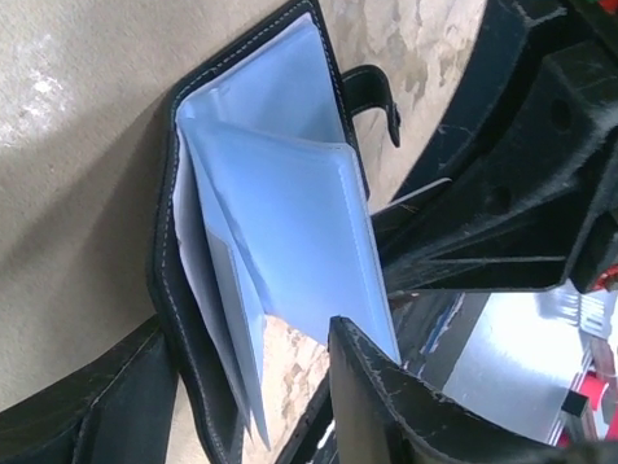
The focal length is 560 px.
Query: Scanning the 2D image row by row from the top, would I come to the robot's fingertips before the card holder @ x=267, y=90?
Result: No.
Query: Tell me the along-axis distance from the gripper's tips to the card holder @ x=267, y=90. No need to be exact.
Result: Roughly 4 in ahead of the tips.
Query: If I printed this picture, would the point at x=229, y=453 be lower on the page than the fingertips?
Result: Yes.
